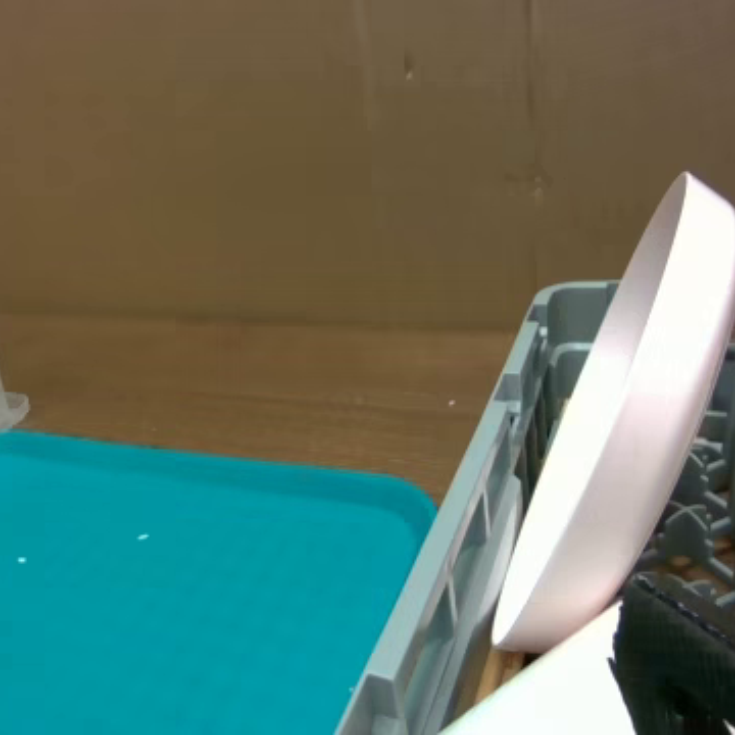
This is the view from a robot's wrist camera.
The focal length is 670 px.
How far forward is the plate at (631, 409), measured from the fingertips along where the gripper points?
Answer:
3in
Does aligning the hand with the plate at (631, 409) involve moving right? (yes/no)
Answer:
yes
